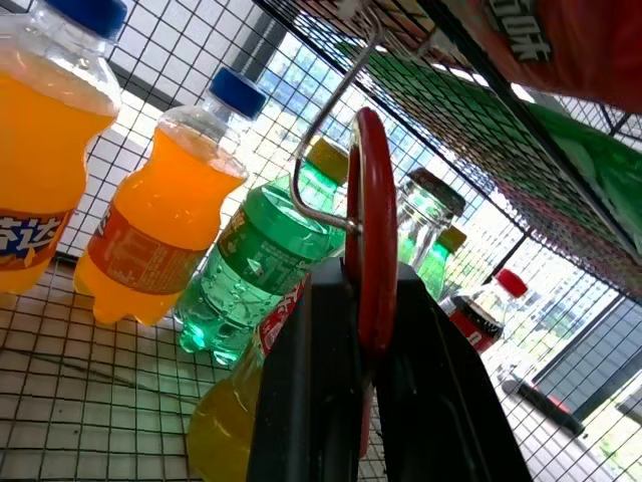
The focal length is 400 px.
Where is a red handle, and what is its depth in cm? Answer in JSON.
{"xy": [371, 251], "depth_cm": 6.2}
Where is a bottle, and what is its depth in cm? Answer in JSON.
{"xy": [156, 230], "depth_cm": 22.3}
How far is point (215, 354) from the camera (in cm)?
27.8
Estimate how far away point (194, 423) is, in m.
0.22
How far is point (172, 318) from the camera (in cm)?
28.7
